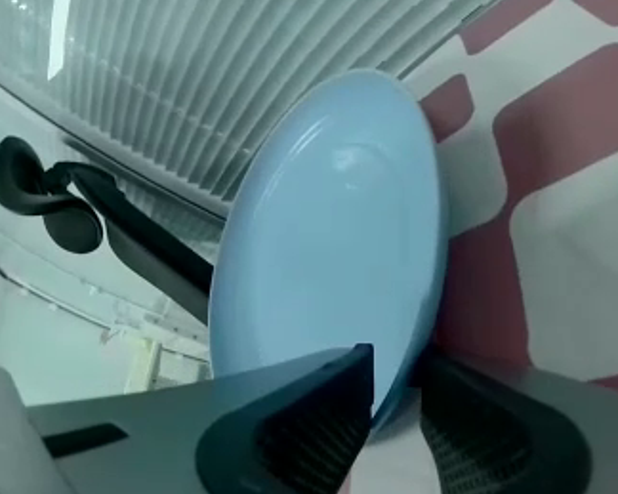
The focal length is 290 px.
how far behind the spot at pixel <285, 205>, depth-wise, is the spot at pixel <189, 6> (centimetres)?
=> Around 3.5 cm.
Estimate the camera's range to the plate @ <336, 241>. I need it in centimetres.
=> Around 17.7 cm.
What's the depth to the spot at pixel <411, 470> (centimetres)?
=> Around 9.8 cm.
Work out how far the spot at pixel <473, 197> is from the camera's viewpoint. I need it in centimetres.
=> Around 12.1 cm.
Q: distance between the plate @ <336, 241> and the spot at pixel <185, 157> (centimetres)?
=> Around 41.2 cm.
